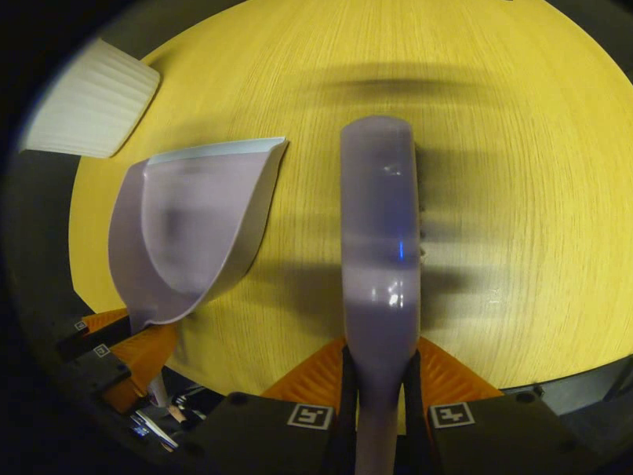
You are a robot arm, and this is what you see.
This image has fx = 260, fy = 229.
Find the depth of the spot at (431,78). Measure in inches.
~5.2 inches.
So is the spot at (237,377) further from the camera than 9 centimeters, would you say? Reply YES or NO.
YES.
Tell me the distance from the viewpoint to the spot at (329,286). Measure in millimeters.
~166 millimeters.
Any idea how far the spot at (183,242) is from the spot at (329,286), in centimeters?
~14.9 centimeters.
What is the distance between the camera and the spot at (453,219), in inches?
~5.2 inches.
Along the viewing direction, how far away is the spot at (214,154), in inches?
~7.8 inches.
